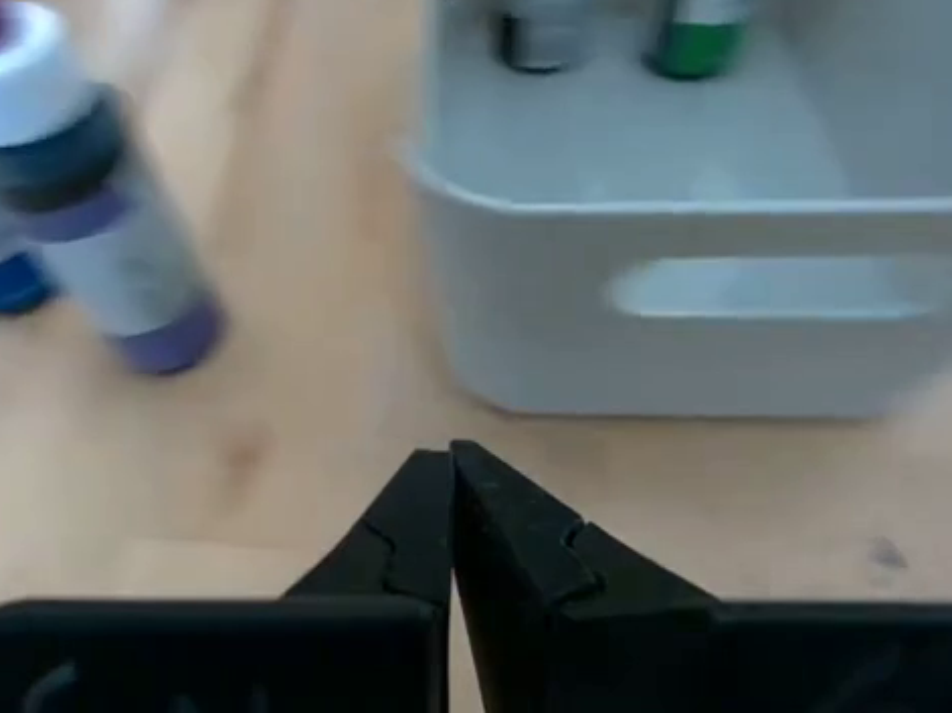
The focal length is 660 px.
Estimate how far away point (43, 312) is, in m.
0.211
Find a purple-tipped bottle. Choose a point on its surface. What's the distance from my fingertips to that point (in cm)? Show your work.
Where the fingertips would meet: pixel (448, 466), depth ~ 10.9 cm
Purple-tipped bottle: pixel (29, 114), depth ~ 12.2 cm
Forward = object depth - fingertip depth = 12.2 - 10.9 = 1.3 cm
Right of the fingertips ~ -7.7 cm
Down from the fingertips ~ -6.4 cm
Distance = sqrt(forward**2 + right**2 + down**2) = sqrt(1.3**2 + (-7.7)**2 + (-6.4)**2) = 10.1 cm
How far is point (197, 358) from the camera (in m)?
0.190
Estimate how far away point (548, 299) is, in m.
0.126
